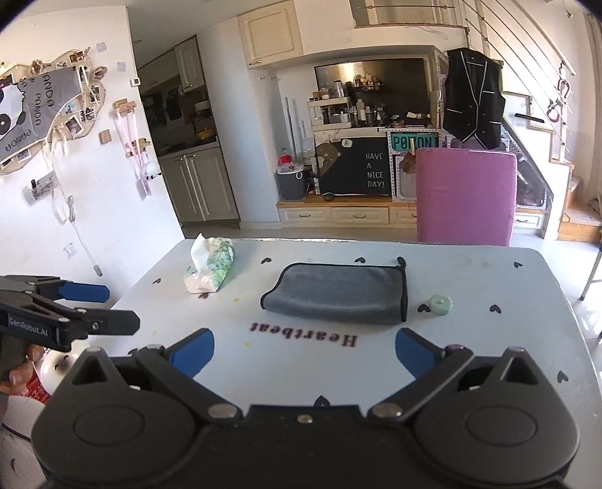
Point (237,109) is it farther from camera than point (363,359)?
A: Yes B: No
A: Yes
Does point (295,101) lie farther from the camera than point (241,32)?
A: No B: Yes
B: Yes
How far away does point (342,209) sit from the point where this was shot?
A: 7.8 feet B: 5.5 feet
A: 7.8 feet
I need to know if point (399,93) is closer than 10 feet to the camera.
A: No B: Yes
B: Yes
What depth would a depth sensor at the camera report for point (382,231)?
A: 3.5 feet B: 16.3 feet C: 7.5 feet
C: 7.5 feet
Quick check: how far is point (342,209) from point (295,101)?
A: 8.3 feet B: 3.9 feet C: 0.8 feet D: 1.8 feet
B: 3.9 feet
